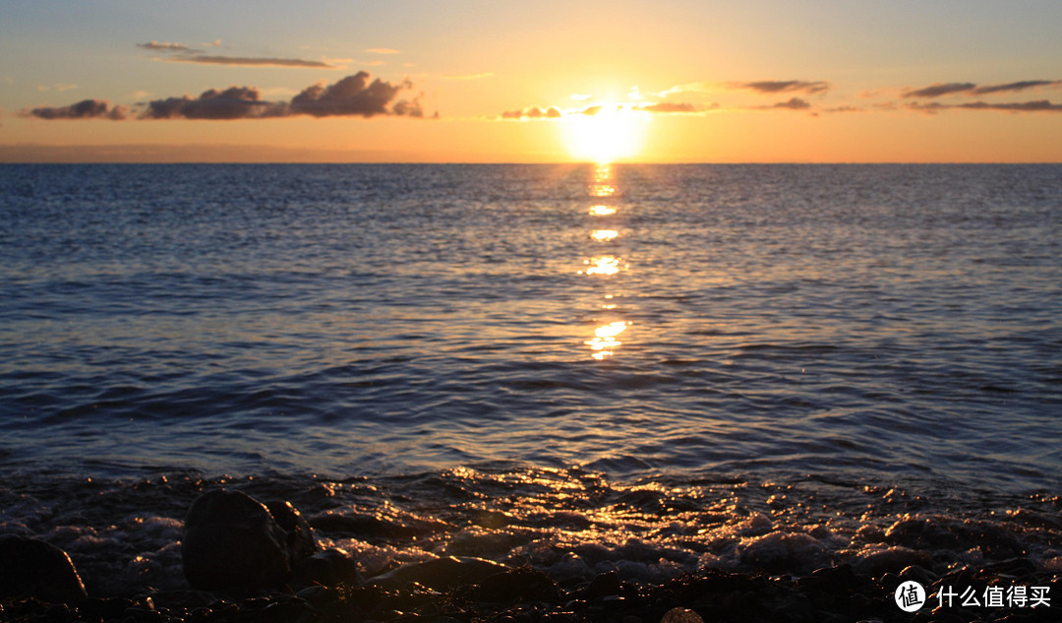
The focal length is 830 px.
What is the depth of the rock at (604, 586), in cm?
661.3
